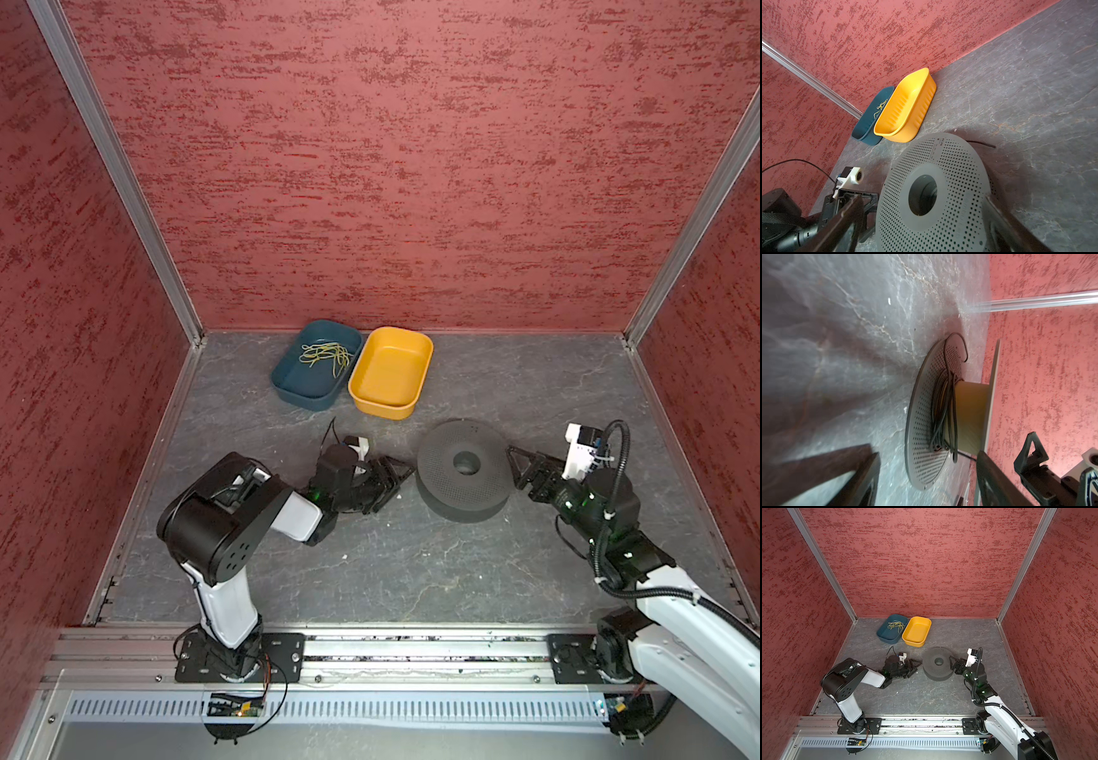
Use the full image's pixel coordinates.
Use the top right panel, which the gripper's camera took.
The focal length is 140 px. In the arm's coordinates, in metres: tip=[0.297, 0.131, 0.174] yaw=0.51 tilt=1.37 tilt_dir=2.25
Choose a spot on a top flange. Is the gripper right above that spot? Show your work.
Top flange: at (950, 166)
Going straight down, the gripper lands at: (973, 230)
Gap right in the image ≈ -0.012 m
Gap up in the image ≈ 0.072 m
Image right, in the arm's axes = (cos(yaw), sin(yaw)) = (cos(0.51), sin(0.51)) = (0.873, 0.488)
Image up, in the arm's axes = (-sin(yaw), cos(yaw)) = (-0.488, 0.873)
Move = gap right · image right + gap up · image up = -0.012 · (0.873, 0.488) + 0.072 · (-0.488, 0.873) = (-0.046, 0.057) m
Goal = tip + move = (0.297, 0.131) + (-0.046, 0.057) = (0.251, 0.188) m
Length of the move = √((-0.046)² + 0.057²) = 0.073 m
Lined up (within 0.02 m)? 0.073 ≥ 0.02, so no
